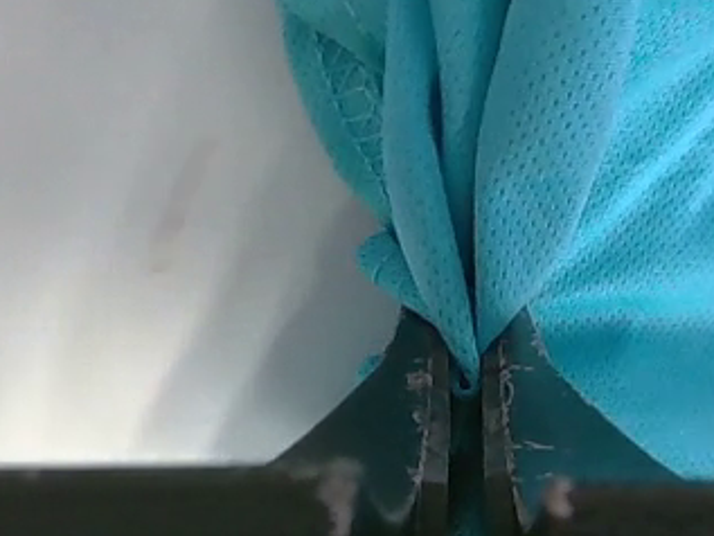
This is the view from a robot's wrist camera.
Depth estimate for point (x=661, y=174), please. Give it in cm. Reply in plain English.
Looking through the camera, point (x=661, y=174) is about 15.2 cm away.
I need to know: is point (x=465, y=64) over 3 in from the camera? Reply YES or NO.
YES
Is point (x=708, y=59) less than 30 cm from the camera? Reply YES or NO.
YES
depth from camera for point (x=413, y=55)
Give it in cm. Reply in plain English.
Seen from the camera, point (x=413, y=55) lies at a depth of 12.1 cm.
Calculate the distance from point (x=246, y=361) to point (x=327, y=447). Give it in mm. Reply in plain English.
distance from point (x=246, y=361) to point (x=327, y=447) is roughly 84 mm
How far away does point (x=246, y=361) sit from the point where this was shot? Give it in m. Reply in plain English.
The estimated depth of point (x=246, y=361) from the camera is 0.168 m.
